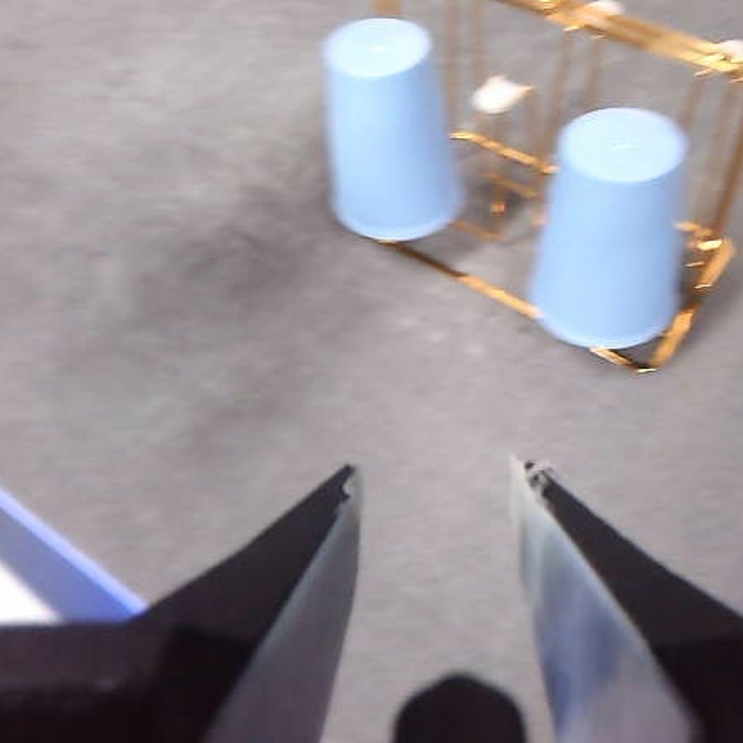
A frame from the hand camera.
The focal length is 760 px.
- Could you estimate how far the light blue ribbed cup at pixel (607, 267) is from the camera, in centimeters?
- 37.4 cm
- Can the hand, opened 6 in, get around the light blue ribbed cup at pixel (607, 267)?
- Yes
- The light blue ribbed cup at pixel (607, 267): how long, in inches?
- 4.9 in
